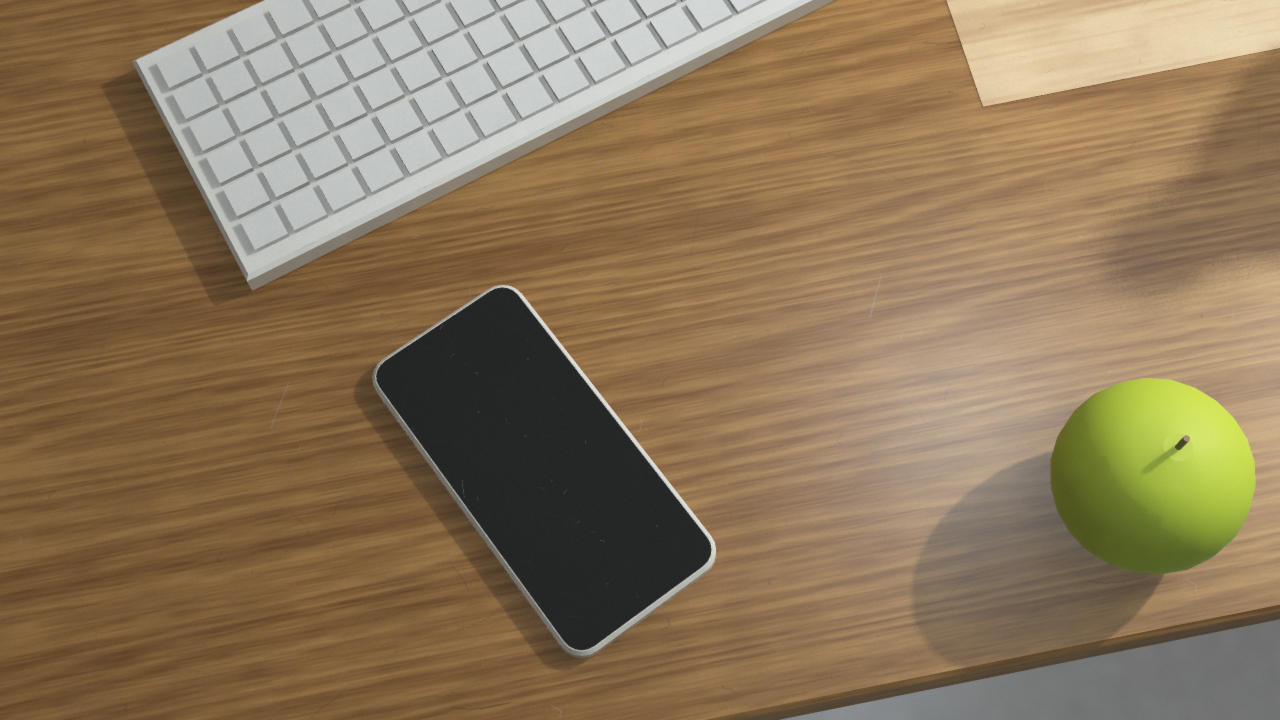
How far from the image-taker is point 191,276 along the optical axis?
0.705 meters

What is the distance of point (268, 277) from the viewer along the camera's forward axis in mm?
697

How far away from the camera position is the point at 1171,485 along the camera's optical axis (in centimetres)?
59.1

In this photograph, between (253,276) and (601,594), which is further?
(253,276)

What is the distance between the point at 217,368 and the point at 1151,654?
0.837 meters

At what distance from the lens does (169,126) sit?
718 millimetres

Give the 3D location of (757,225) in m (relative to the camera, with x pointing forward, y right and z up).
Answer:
(0.711, 0.053, 0.061)

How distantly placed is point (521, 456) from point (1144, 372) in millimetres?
272

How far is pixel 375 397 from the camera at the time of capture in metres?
0.682

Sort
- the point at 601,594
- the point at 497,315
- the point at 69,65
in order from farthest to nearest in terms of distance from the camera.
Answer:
the point at 69,65 > the point at 497,315 > the point at 601,594

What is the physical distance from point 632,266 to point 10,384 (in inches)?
10.91

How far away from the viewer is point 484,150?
71.1cm

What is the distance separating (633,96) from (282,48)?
0.539 ft

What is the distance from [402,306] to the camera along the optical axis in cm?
69.8

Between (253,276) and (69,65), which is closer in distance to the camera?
(253,276)

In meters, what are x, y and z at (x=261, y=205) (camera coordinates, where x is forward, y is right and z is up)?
(0.699, -0.168, 0.069)

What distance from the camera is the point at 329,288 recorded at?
0.702m
